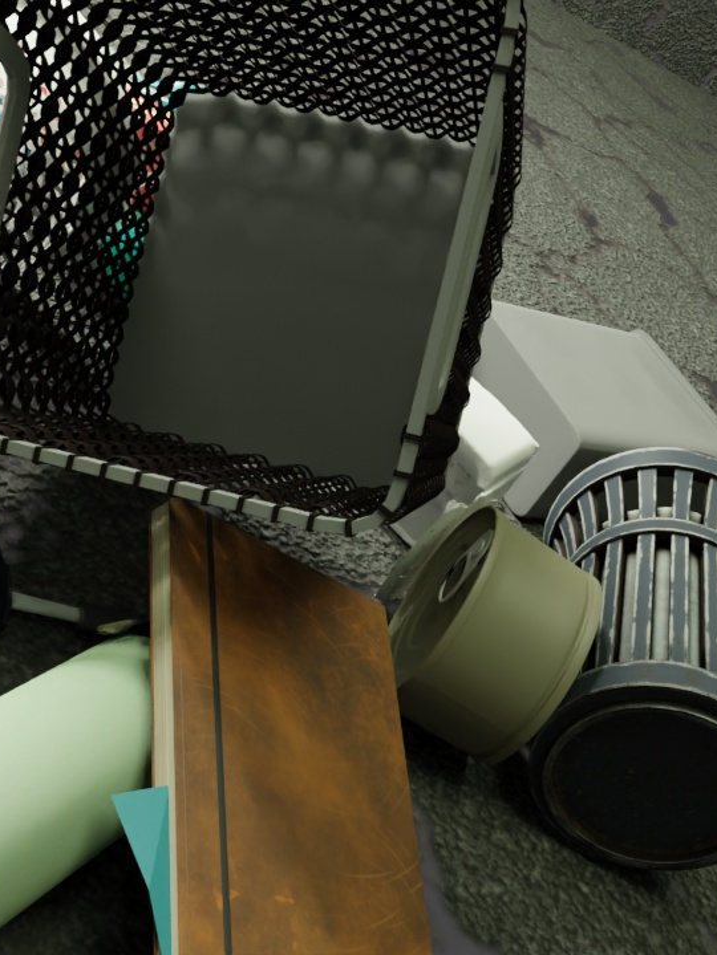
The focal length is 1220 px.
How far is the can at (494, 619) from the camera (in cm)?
68.6
